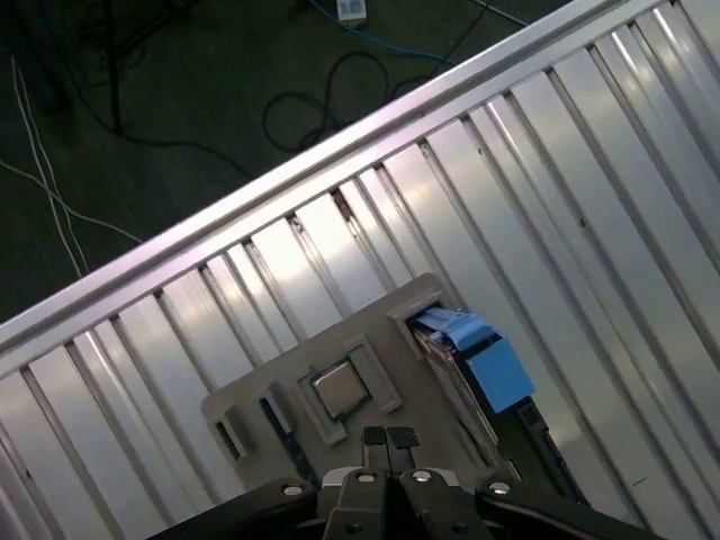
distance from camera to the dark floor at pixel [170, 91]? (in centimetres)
About 119.0 cm.
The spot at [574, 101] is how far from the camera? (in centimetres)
About 35.9 cm.
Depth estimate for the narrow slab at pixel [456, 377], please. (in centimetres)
About 21.5 cm.
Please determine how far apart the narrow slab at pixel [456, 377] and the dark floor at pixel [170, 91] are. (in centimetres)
About 124.4 cm.
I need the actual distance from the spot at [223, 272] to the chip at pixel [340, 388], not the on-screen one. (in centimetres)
About 12.8 cm.
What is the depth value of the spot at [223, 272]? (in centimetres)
About 35.1 cm.
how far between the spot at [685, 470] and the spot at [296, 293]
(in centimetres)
About 33.9 cm.
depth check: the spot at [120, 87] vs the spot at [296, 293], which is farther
The spot at [120, 87].
